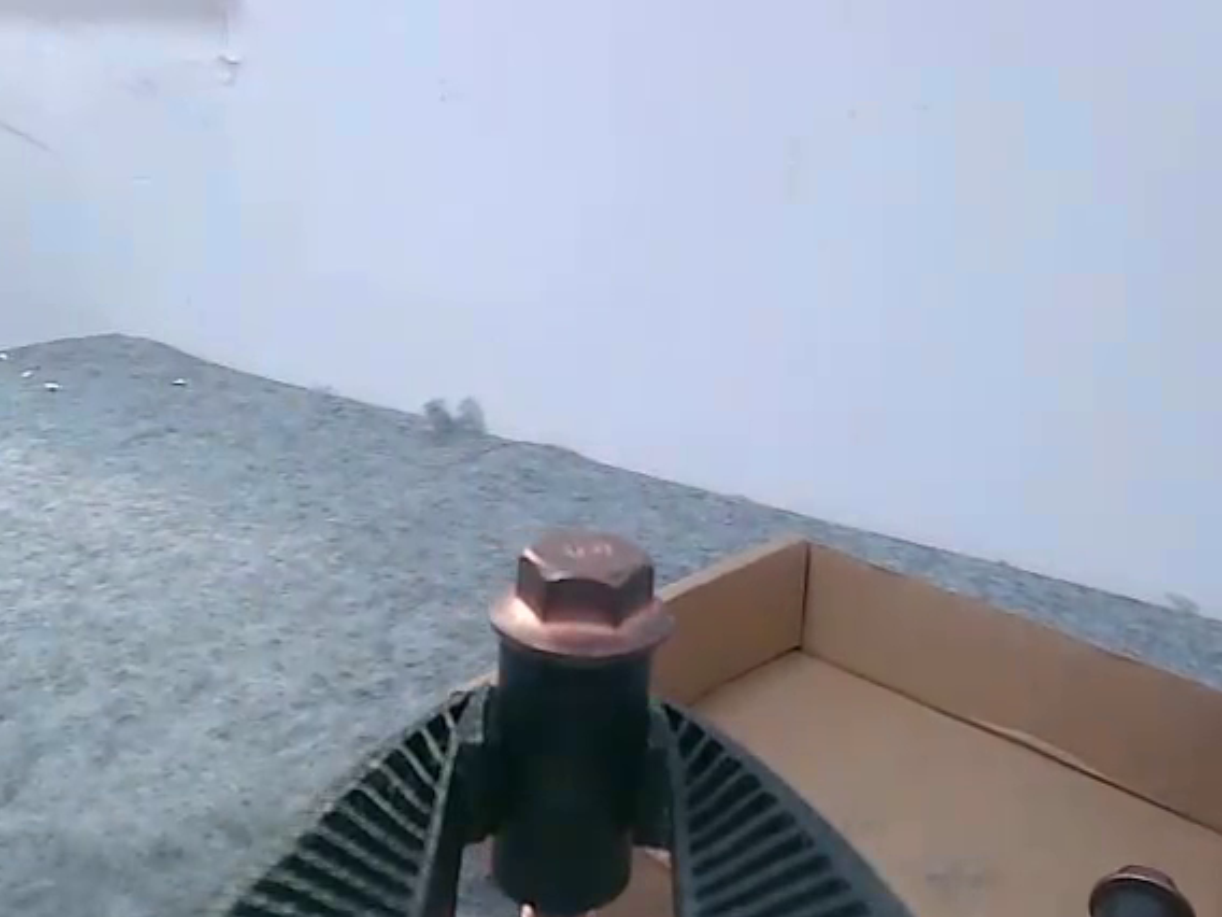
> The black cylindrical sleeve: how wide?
Best guess: 0.016 m.
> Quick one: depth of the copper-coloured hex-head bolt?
It's 0.107 m away.
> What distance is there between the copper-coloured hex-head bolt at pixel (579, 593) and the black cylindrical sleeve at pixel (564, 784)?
About 0.024 m.
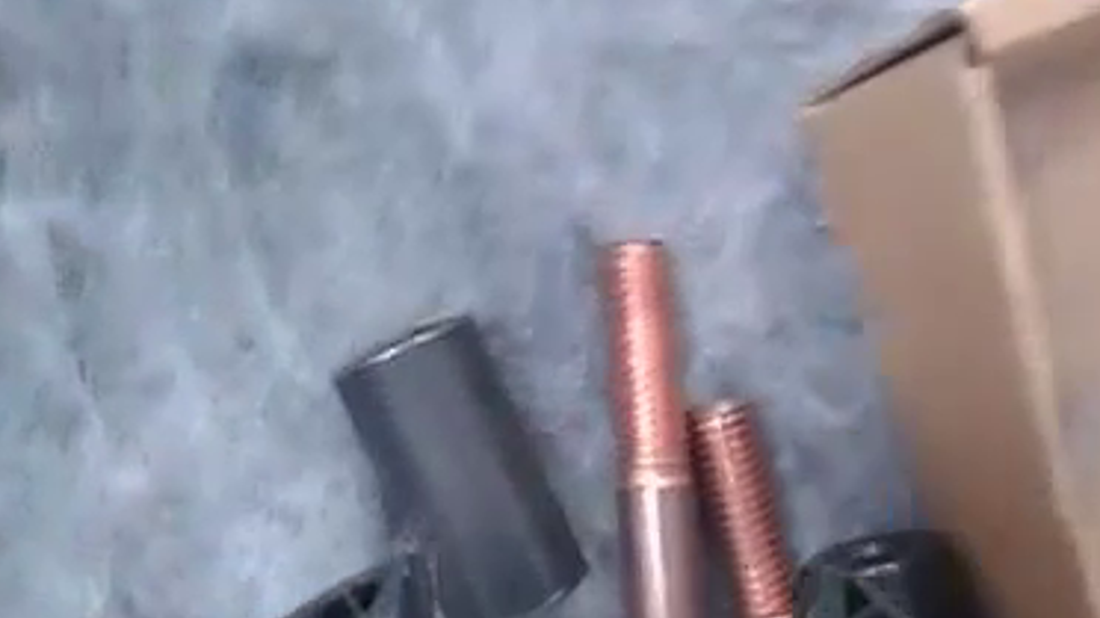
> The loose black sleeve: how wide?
Best guess: 0.020 m.
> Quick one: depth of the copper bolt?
It's 0.163 m away.
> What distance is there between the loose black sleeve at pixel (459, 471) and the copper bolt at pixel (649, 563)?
About 0.028 m.
